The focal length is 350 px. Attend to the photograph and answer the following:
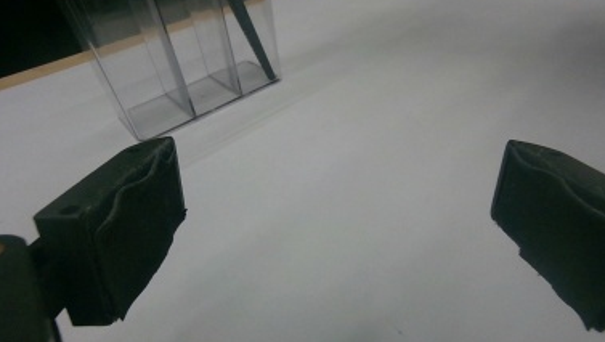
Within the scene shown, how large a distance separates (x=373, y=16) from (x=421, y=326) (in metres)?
0.361

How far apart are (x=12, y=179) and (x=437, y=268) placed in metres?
0.267

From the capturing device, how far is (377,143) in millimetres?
226

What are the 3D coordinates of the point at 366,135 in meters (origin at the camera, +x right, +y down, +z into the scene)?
(0.043, -0.024, 0.234)

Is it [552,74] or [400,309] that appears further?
[552,74]

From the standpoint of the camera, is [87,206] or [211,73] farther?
[211,73]

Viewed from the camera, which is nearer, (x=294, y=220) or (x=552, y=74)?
(x=294, y=220)

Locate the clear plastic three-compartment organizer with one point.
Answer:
(164,55)

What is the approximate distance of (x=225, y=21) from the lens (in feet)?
0.793

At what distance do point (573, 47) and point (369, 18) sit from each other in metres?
0.203

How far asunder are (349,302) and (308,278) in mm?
21

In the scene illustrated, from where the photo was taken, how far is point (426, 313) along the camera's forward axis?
0.458 ft

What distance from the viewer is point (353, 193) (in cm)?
19.4

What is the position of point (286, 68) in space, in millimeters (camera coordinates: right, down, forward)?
(-15, -95, 322)

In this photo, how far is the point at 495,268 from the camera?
15.1 cm

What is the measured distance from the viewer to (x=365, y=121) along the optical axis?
0.246m

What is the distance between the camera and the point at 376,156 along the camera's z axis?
21.7cm

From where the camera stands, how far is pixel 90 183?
7.6 centimetres
